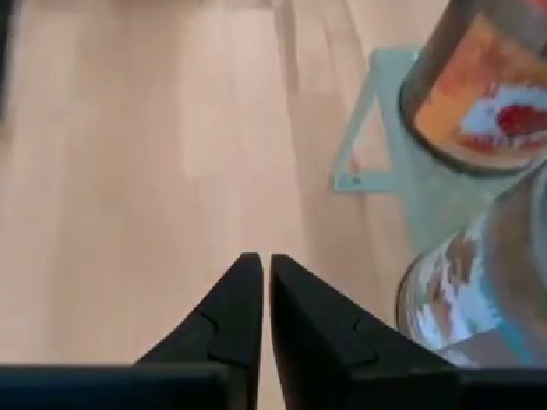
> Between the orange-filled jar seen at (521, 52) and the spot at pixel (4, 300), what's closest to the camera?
the orange-filled jar seen at (521, 52)
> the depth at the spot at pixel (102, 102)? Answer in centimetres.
38.5 cm
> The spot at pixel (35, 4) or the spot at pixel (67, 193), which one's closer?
the spot at pixel (67, 193)
